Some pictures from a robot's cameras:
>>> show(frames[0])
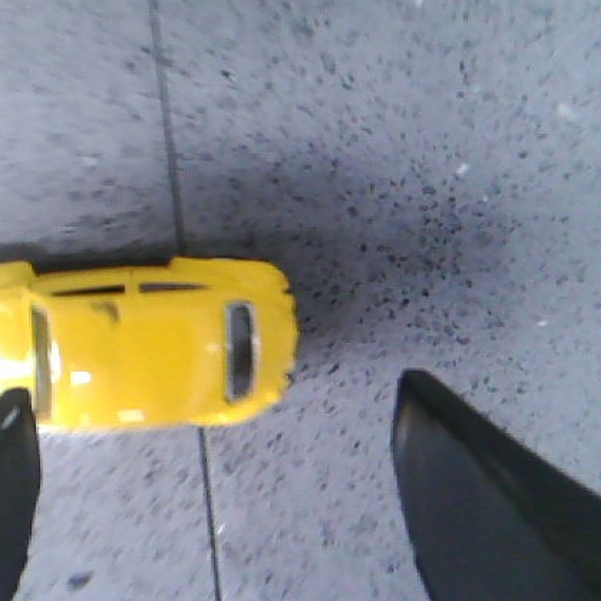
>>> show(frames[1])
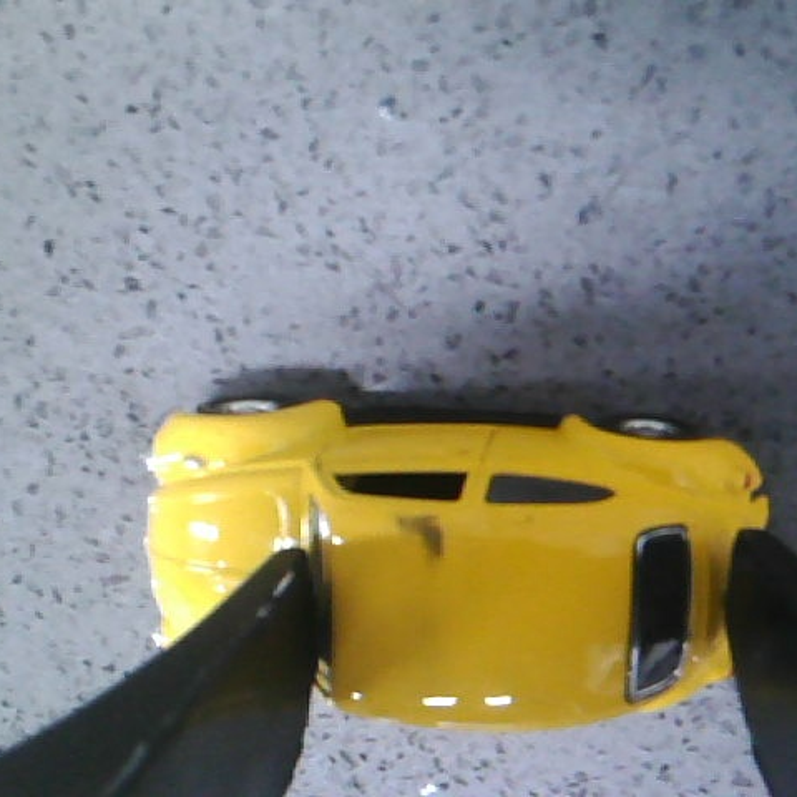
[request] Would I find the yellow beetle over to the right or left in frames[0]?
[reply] left
